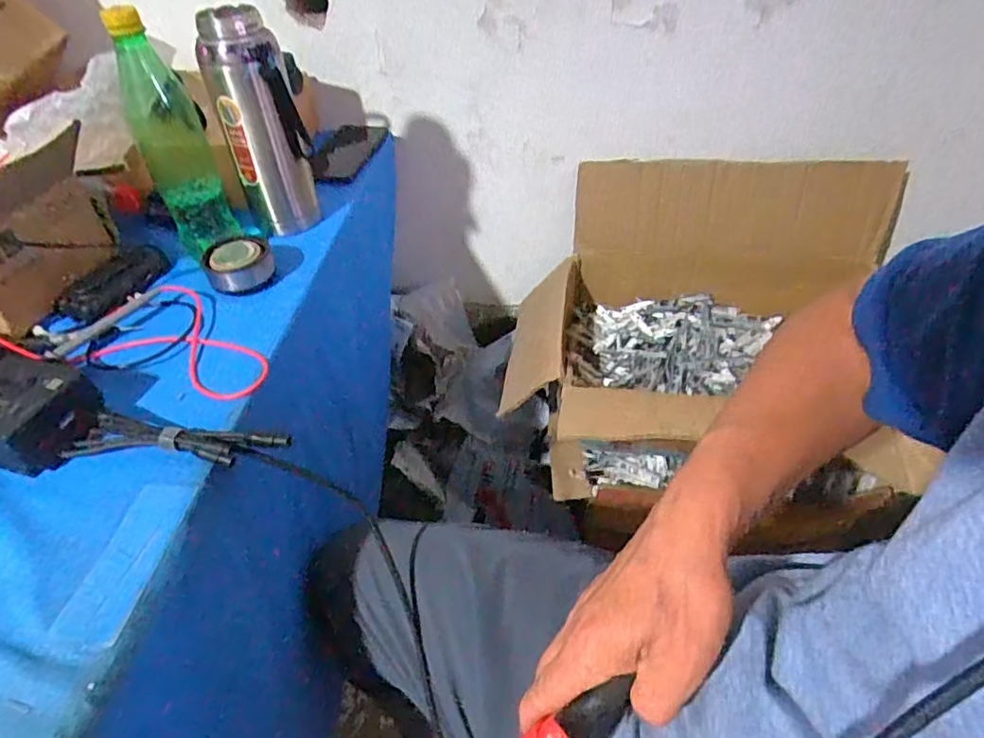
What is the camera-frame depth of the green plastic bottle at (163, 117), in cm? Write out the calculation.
Opposite edges: (111, 6), (220, 242)
Physical size across the view: about 25.4 cm
Size in the image = sqrt((220 - 111)^2 + (242 - 6)^2) = 260 px
Focal length: about 580 px
Distance = focal length * physical size / size in the image = 580 * 25.4 / 260 = 56.7 cm
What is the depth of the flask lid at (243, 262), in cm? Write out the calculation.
Opposite edges: (201, 265), (275, 265)
Physical size across the view: about 7.7 cm
Size in the image = 275 - 201 = 74 px
Distance = focal length * physical size / size in the image = 580 * 7.7 / 74 = 60.4 cm
